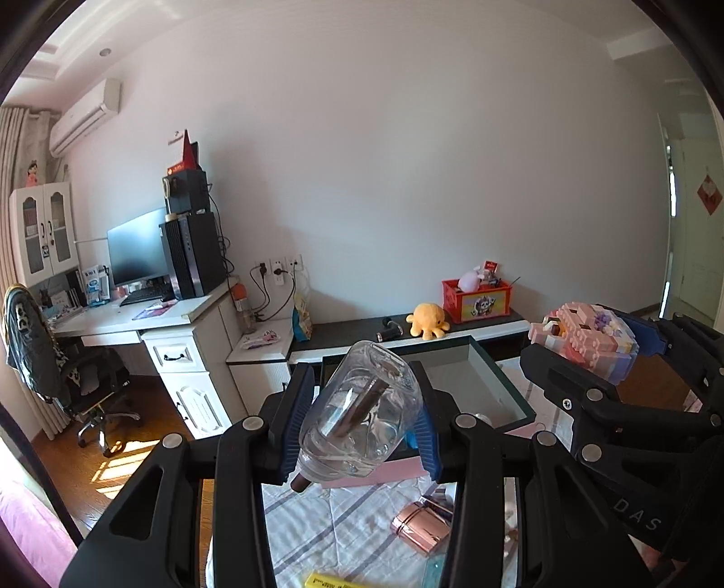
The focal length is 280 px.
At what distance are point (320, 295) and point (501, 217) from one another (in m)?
1.104

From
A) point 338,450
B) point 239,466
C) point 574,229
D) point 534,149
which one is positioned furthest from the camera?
point 574,229

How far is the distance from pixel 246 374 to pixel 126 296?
105.2 cm

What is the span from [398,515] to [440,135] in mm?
1527

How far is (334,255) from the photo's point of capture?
1404mm

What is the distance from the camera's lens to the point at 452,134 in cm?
123.0

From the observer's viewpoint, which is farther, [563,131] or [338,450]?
[563,131]

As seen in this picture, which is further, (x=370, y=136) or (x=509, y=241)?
(x=509, y=241)

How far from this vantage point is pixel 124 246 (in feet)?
3.816

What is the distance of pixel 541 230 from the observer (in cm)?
139.7

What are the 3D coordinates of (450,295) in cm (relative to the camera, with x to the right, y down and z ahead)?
(47.7, -1.3, 134.9)

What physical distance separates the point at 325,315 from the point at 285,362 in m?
0.426

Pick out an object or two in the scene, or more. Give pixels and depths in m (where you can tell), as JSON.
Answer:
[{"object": "checked cloth", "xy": [325, 520], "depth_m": 0.239}, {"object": "open pink-walled box", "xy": [498, 385], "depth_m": 0.377}, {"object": "clear glass bottle", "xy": [359, 419]}, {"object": "block model", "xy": [588, 339], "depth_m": 0.090}]

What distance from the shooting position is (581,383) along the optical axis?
7.7cm

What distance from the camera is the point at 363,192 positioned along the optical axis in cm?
131.4

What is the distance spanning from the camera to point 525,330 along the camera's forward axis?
116.2 centimetres

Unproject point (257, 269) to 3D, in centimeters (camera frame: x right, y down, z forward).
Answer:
(-51.9, -15.1, 139.6)

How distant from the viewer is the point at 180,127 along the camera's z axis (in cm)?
113.5
